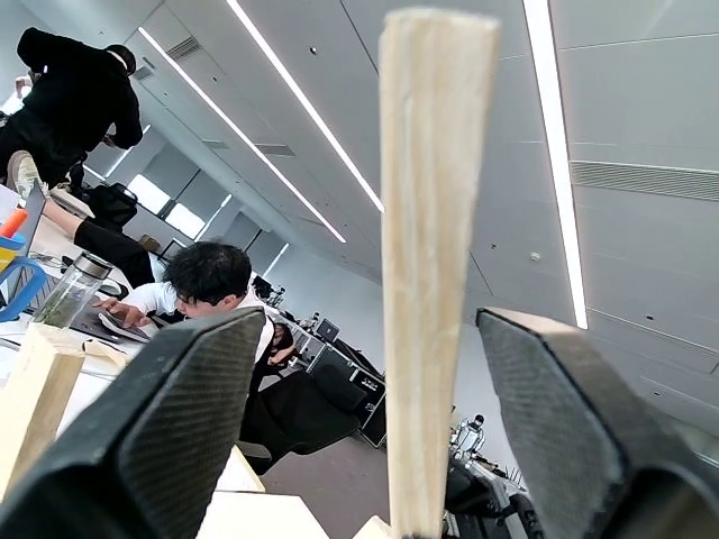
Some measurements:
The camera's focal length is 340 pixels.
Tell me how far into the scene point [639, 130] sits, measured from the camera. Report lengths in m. 1.8 meters
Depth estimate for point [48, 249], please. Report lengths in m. 1.2 meters
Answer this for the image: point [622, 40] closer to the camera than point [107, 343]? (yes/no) no
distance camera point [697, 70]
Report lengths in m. 1.5 meters
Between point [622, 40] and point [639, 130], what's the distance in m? 0.5 meters
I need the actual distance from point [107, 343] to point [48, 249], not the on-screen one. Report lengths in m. 0.7 meters
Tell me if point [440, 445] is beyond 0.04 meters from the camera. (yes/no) yes
